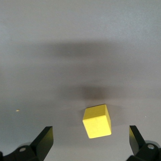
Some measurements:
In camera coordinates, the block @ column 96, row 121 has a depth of 0.261 m.
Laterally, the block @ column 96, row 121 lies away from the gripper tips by 0.006 m right.
